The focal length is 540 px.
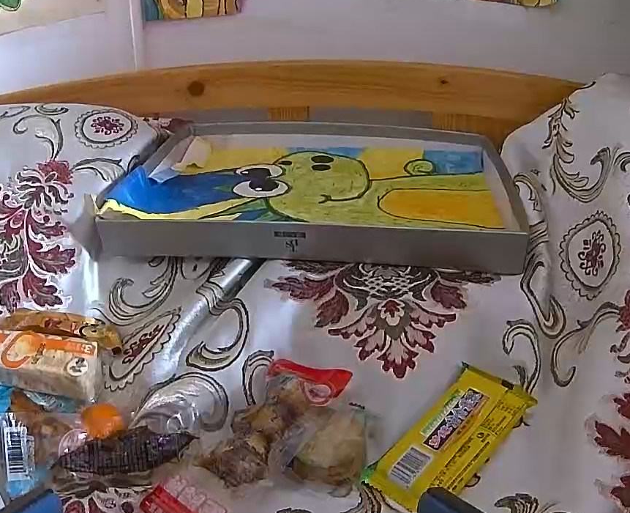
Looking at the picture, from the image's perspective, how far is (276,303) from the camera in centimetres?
39.4

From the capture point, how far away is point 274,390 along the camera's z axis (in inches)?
12.96

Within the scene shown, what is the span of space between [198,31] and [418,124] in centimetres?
30.2

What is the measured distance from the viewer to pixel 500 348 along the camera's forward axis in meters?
0.358

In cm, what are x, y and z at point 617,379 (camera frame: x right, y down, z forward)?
(18.4, 6.4, 28.8)

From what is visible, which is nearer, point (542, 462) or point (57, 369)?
point (542, 462)

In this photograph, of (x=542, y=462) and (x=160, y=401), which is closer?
(x=542, y=462)

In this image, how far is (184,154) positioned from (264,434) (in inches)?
15.93

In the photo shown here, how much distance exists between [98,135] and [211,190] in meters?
0.138

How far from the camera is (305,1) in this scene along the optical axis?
642mm

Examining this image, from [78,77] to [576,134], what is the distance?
0.629 metres

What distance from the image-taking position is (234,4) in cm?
64.9

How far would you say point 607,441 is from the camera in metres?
0.257

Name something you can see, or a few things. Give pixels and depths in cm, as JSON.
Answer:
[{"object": "orange-labelled cracker pack", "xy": [28, 360], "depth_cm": 33.7}, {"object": "dark purple wrapper", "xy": [124, 451], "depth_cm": 30.5}, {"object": "wooden rail", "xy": [233, 80], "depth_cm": 62.3}, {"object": "grey tray", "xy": [306, 241], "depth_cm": 42.0}, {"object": "yellow bar", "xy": [451, 429], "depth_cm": 31.7}]

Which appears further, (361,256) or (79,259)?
(79,259)

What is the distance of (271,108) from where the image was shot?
63.4 cm

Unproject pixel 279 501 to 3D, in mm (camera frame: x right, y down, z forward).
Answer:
(-18, 133, 279)

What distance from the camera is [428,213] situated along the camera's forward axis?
50.1 centimetres
